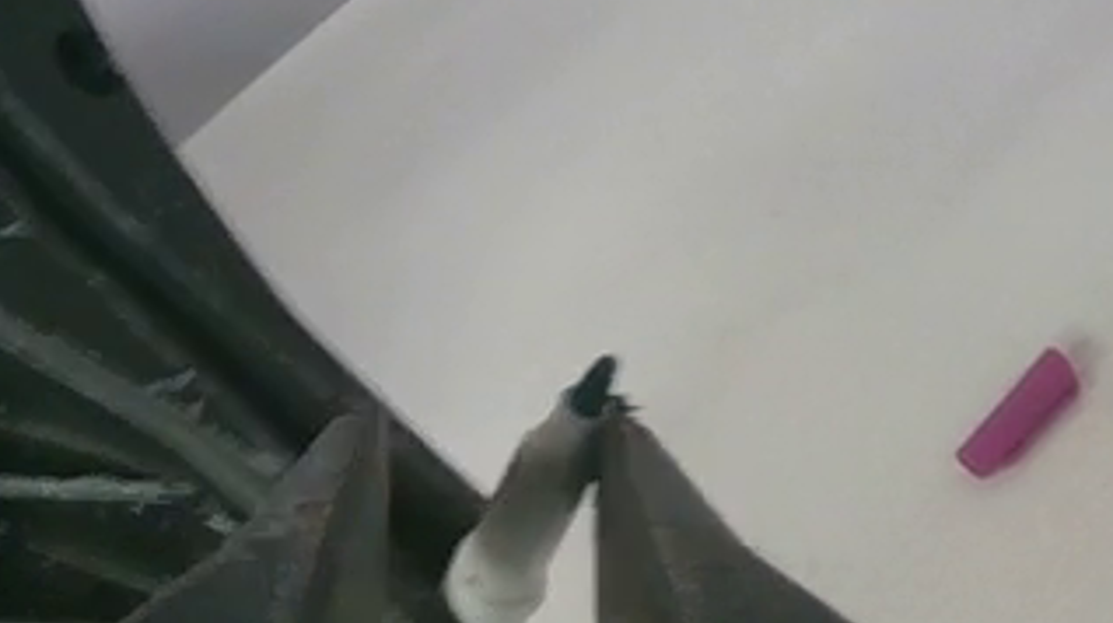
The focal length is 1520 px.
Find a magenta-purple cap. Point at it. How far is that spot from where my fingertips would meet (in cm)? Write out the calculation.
Where the fingertips would meet: pixel (489, 452), depth ≈ 14.9 cm
Magenta-purple cap: pixel (1044, 393), depth ≈ 42.2 cm
Forward = object depth - fingertip depth = 42.2 - 14.9 = 27.3 cm
Right of the fingertips ≈ 15.2 cm
Down from the fingertips ≈ 1.5 cm
Distance = √(forward² + right² + down²) = √(27.3² + 15.2² + 1.5²) = 31.3 cm
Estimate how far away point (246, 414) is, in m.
0.163
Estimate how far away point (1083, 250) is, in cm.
44.8
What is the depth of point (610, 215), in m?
0.552
